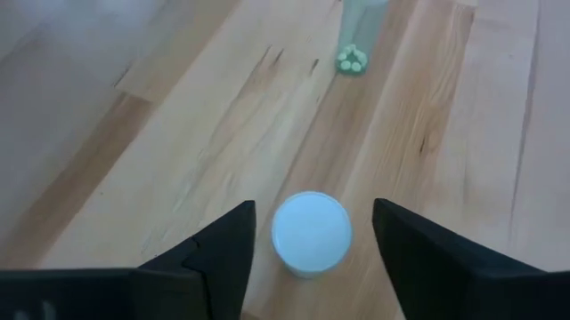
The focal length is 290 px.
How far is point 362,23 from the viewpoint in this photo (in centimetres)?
16.2

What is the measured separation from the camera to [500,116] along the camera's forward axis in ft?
0.598

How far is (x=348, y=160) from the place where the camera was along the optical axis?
17.2 cm

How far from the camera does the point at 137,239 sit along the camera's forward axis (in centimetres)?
15.4

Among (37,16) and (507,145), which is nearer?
(507,145)

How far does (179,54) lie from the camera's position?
0.209 metres

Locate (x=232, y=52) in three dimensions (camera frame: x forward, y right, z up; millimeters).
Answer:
(210, -41, 81)

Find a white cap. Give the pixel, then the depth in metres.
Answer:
(311,233), 0.093 metres

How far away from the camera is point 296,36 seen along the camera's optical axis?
215 mm

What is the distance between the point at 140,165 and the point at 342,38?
0.486 feet

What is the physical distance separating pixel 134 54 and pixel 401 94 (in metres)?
0.192

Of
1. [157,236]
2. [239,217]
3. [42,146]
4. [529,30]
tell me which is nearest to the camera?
[239,217]

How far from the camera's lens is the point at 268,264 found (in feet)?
0.486

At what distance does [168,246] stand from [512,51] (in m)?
0.263

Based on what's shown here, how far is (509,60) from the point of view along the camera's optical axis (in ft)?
0.662

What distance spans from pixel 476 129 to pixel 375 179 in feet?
0.245

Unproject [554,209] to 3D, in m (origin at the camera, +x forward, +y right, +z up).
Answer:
(0.157, 0.147, -0.026)

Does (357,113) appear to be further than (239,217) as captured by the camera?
Yes
